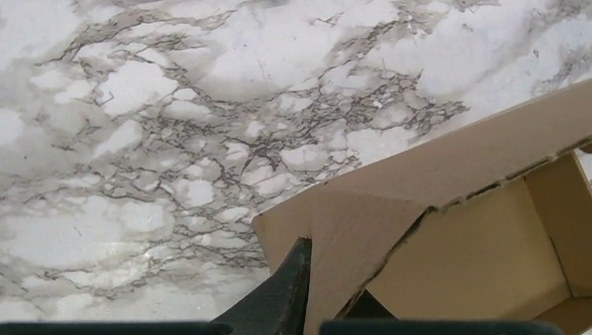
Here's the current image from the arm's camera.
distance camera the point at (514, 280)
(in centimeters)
36.9 cm
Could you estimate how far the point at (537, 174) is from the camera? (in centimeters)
37.4 cm
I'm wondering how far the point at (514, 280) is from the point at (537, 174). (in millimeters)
99 mm
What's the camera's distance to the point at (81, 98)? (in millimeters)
351 mm
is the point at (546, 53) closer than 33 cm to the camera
no
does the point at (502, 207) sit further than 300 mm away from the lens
yes
